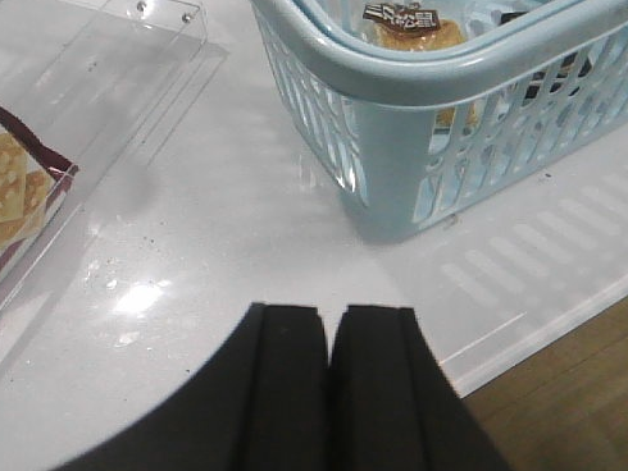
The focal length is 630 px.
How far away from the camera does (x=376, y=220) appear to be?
0.402 meters

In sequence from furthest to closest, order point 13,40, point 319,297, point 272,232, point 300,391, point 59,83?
1. point 13,40
2. point 59,83
3. point 272,232
4. point 319,297
5. point 300,391

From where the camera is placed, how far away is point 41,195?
42.1cm

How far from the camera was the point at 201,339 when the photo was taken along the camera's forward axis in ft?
1.278

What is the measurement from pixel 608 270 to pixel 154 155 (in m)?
0.323

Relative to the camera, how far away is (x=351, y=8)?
466mm

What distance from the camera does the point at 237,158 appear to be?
0.462m

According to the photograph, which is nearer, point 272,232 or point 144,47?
point 272,232

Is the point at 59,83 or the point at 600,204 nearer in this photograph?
the point at 600,204

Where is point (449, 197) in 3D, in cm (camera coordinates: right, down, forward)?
(8.3, -2.3, 38.5)

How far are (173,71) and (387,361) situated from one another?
0.464 m

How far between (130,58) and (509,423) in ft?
2.939

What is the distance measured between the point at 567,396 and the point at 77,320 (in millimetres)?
996

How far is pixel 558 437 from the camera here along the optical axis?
3.749ft

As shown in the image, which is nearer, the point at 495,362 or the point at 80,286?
the point at 495,362

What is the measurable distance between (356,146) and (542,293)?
0.151 meters

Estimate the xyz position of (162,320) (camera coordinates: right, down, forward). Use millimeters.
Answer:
(-94, 53, 398)

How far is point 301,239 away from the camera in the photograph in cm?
42.1

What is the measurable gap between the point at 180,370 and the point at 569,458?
97.1 centimetres

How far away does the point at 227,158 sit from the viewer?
18.23 inches

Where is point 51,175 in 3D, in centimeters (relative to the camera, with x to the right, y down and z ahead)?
(-17.5, -4.0, 42.7)

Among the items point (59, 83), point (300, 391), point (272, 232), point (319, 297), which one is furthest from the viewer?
point (59, 83)

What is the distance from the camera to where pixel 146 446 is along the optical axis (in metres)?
0.075
